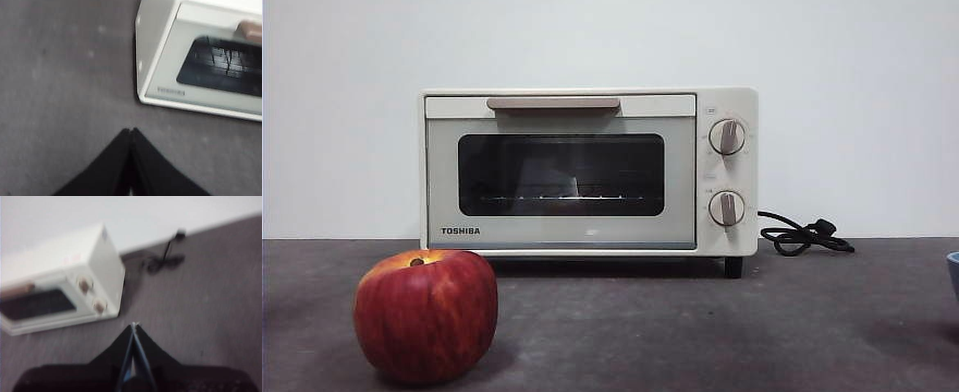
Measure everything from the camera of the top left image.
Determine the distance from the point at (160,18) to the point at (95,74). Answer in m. 0.165 m
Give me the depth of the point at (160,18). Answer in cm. 41.9 cm
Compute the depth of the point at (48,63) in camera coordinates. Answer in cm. 52.7 cm
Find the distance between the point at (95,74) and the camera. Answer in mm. 537 mm
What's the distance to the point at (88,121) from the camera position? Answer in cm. 46.9 cm
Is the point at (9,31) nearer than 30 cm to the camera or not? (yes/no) no
